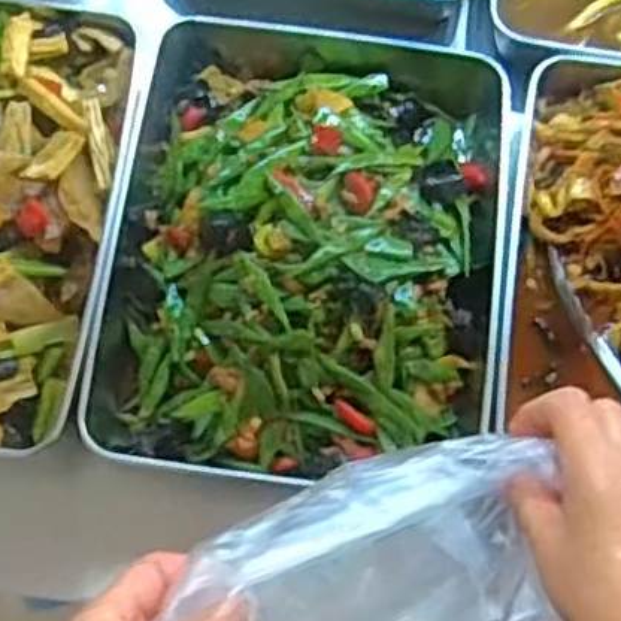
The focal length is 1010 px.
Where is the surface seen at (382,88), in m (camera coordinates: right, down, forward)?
(0.049, -0.151, 0.682)

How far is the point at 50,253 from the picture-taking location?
2.060 ft

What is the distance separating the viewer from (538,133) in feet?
2.24

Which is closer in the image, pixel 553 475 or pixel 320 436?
pixel 553 475

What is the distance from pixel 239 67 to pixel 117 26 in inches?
3.51

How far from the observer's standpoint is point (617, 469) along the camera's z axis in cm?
46.9

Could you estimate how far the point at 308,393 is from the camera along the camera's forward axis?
1.994ft

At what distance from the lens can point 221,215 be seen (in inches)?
24.52

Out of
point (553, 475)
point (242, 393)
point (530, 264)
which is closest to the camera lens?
point (553, 475)

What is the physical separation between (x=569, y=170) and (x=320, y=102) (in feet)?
0.56

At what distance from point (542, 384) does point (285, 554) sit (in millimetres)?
250

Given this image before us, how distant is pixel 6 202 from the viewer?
0.62 meters

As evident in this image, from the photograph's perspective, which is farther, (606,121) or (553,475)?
(606,121)

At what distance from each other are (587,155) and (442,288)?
0.440 ft

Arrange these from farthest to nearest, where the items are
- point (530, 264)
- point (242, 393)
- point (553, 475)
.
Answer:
point (530, 264) → point (242, 393) → point (553, 475)

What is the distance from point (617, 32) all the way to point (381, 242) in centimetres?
25.1

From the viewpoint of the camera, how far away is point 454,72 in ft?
2.26

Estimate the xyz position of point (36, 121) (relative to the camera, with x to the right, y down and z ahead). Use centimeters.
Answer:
(-17.5, -12.1, 63.9)

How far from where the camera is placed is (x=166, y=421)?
2.087ft

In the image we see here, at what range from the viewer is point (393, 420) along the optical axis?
608 millimetres

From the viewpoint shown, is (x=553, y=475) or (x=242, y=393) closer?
(x=553, y=475)

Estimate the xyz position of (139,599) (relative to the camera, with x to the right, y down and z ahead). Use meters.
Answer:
(-0.078, 0.131, 0.465)

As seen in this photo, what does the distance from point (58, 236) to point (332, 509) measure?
0.26 m
